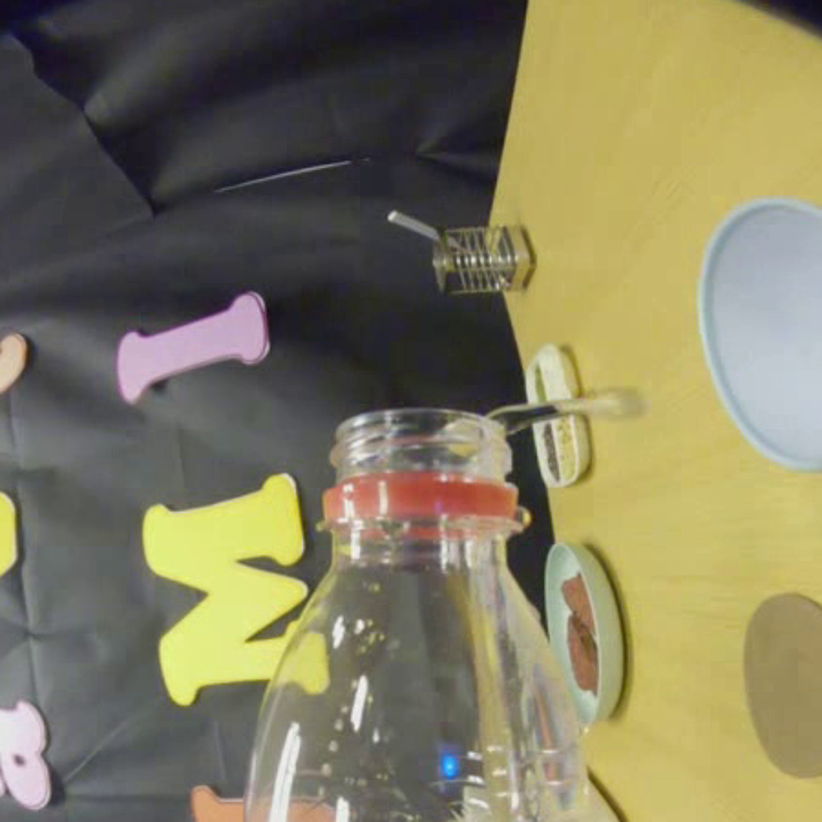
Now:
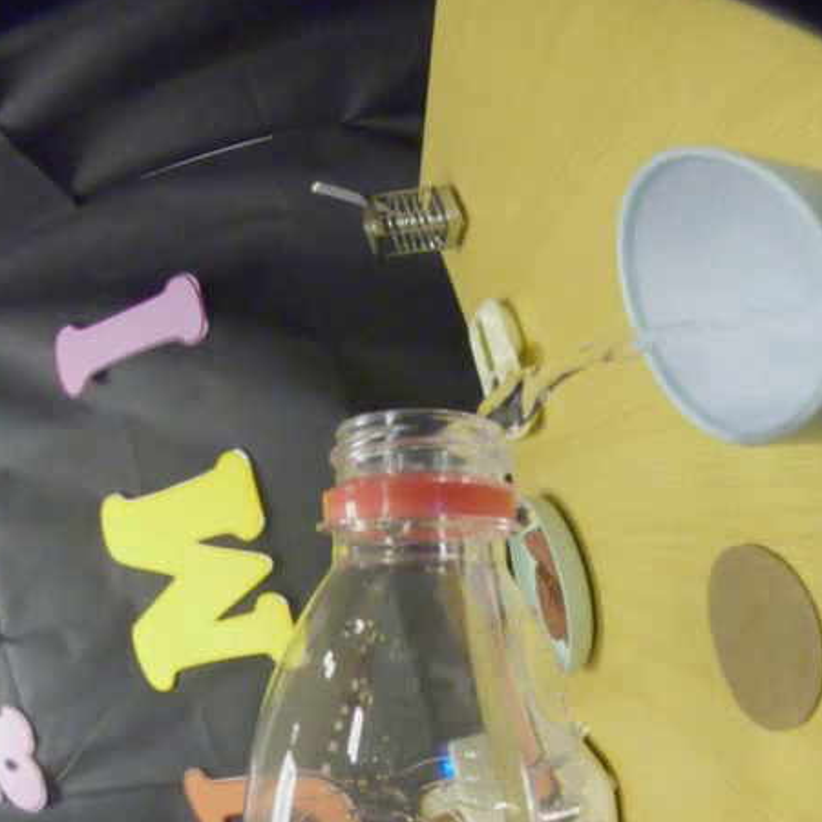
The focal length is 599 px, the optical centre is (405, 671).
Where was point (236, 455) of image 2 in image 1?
[283, 479]
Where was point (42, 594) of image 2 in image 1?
[75, 595]
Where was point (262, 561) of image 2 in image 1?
[296, 587]
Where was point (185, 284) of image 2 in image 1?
[251, 303]
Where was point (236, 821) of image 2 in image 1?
out of view
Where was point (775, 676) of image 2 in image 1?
[806, 724]
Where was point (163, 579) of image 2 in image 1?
[197, 595]
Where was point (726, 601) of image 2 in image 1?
[762, 651]
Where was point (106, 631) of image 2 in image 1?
[133, 639]
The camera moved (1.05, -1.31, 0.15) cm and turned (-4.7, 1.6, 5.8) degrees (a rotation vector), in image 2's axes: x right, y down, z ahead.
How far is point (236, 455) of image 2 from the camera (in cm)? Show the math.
In image 1: (283, 479)
Lens distortion: too large to triangulate
Depth by eye ≈ 79.5 cm
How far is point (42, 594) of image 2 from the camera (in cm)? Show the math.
In image 1: (75, 595)
Lens distortion: too large to triangulate
Depth by eye ≈ 90.6 cm
